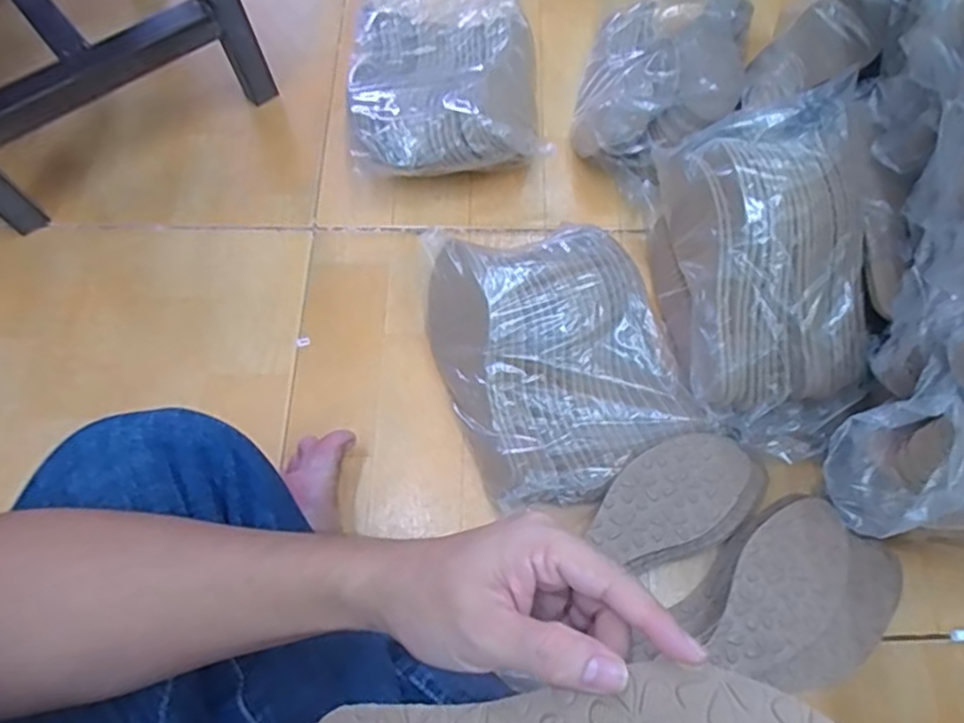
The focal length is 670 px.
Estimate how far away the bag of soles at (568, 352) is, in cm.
60.2
